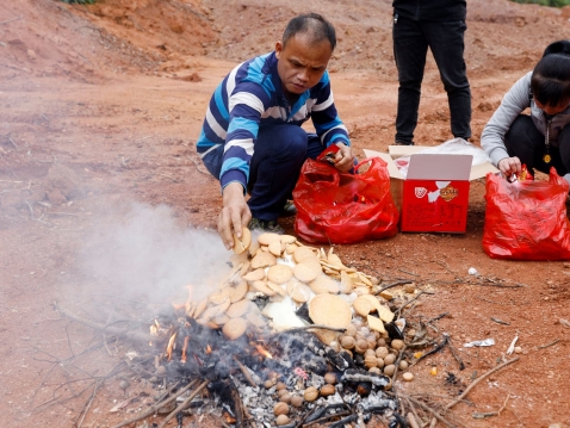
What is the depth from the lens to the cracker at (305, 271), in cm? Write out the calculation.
Edge pixels: (293, 267), (315, 278)
Actual size across the line of sight ≈ 10.5 cm
Apparent size = √((315 − 293)² + (278 − 267)²) = 25 px
Focal length ≈ 560 px
Depth = focal length × actual size ÷ apparent size = 560 × 10.5 ÷ 25 = 235.2 cm
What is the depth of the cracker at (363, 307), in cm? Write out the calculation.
Edge pixels: (357, 296), (369, 314)
Actual size across the line of sight ≈ 8.8 cm
Apparent size = √((369 − 357)² + (314 − 296)²) = 22 px
Depth = focal length × actual size ÷ apparent size = 560 × 8.8 ÷ 22 = 224.0 cm
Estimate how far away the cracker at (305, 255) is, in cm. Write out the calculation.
Edge pixels: (292, 255), (316, 254)
Actual size across the line of sight ≈ 10.7 cm
Apparent size = √((316 − 292)² + (255 − 254)²) = 24 px
Depth = focal length × actual size ÷ apparent size = 560 × 10.7 ÷ 24 = 249.7 cm
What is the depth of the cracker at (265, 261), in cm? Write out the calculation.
Edge pixels: (250, 261), (276, 258)
Actual size across the line of sight ≈ 11.2 cm
Apparent size = √((276 − 250)² + (261 − 258)²) = 26 px
Depth = focal length × actual size ÷ apparent size = 560 × 11.2 ÷ 26 = 241.2 cm
